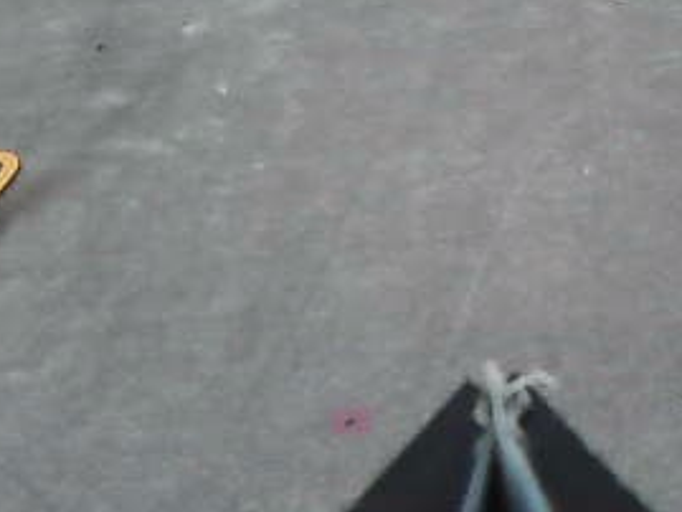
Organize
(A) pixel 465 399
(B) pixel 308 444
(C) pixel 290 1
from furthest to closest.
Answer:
1. (C) pixel 290 1
2. (B) pixel 308 444
3. (A) pixel 465 399

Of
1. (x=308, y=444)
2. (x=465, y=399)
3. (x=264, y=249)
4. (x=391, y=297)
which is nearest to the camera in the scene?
(x=465, y=399)

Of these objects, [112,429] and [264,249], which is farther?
[264,249]

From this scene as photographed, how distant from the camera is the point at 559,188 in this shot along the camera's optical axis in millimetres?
367

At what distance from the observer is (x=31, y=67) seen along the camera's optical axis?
0.50 m

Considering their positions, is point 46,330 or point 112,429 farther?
point 46,330

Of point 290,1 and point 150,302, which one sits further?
point 290,1

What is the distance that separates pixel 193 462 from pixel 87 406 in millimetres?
41

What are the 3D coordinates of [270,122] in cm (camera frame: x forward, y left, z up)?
(43.2, 2.6, 5.0)

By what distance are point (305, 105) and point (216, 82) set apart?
1.83 inches

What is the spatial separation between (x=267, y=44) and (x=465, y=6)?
0.09 meters

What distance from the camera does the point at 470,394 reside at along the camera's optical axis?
12.3 centimetres

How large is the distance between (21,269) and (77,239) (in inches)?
0.78

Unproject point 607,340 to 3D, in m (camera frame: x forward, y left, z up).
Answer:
(0.306, -0.072, -0.023)

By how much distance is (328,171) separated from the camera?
399 millimetres

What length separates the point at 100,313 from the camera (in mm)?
356

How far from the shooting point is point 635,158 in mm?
373

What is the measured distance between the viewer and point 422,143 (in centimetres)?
40.3

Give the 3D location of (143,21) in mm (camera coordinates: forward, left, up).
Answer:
(523, 87, 105)

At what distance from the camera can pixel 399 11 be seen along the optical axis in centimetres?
49.3

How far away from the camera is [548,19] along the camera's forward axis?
1.522 ft

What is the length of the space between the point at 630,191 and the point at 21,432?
191 mm

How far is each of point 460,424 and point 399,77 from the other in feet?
1.12
